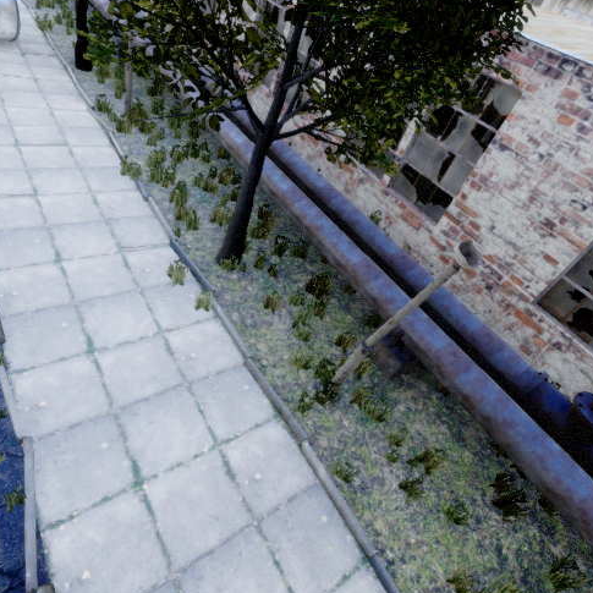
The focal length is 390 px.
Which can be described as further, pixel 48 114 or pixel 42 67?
pixel 42 67

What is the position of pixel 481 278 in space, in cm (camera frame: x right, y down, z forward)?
(404, -42, 868)

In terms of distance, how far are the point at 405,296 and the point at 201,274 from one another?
364 centimetres

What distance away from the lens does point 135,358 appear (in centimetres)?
568

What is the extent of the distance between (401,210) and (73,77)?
1054cm

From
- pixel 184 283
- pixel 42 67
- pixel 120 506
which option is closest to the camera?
pixel 120 506

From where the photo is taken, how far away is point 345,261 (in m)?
7.10

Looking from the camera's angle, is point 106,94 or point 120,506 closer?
point 120,506

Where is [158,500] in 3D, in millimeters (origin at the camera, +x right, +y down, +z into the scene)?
(-1579, 2313, 4559)

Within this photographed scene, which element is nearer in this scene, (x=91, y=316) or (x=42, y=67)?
(x=91, y=316)

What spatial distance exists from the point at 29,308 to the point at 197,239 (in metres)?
3.29

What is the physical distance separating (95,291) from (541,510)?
25.0 feet

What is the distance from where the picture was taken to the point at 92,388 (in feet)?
17.1

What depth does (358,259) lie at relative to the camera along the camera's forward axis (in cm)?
702

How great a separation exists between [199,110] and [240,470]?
449 cm

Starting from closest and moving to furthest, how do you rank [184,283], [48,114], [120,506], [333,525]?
[120,506] < [333,525] < [184,283] < [48,114]

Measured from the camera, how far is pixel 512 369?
628 centimetres

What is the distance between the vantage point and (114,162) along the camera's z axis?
9095mm

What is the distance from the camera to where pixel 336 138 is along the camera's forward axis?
1099 centimetres

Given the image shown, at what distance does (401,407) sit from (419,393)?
1.86 feet

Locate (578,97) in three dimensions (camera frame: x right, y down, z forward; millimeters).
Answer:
(4797, -3402, 6588)

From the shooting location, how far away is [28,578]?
3.67 meters

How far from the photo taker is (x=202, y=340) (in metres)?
6.30
